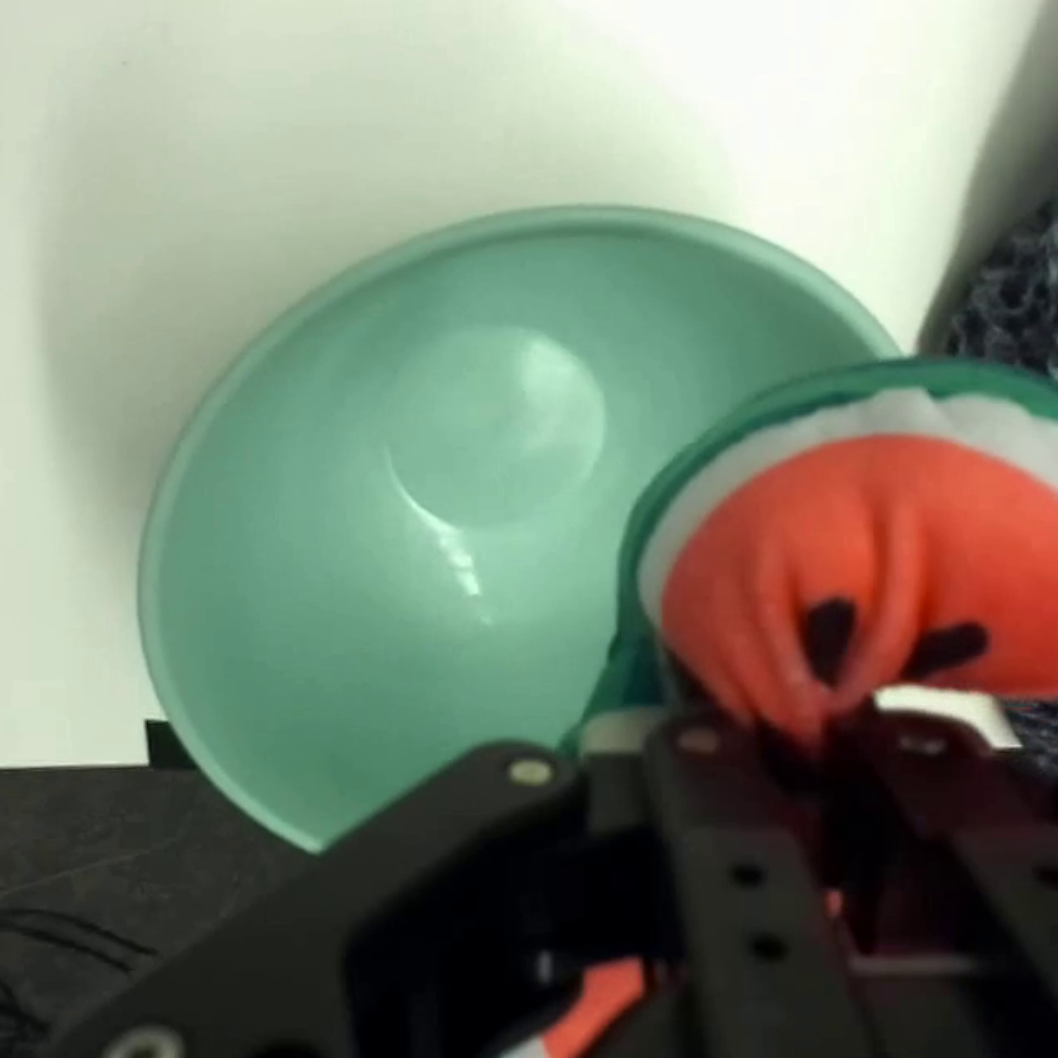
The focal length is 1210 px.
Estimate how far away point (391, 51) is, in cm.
27.1
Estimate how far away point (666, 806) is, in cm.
11.4
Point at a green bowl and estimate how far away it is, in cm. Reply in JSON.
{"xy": [434, 434], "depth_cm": 30.8}
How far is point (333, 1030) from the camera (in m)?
0.09
